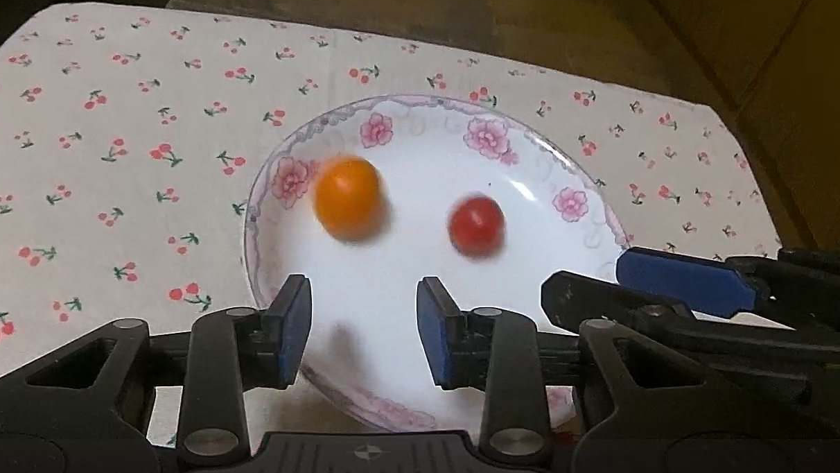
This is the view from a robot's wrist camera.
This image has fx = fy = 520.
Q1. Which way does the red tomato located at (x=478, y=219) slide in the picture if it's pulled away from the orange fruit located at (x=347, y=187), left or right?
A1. right

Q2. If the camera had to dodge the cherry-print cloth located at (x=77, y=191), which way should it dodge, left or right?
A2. right

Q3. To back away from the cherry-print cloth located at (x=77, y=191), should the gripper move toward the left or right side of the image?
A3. right

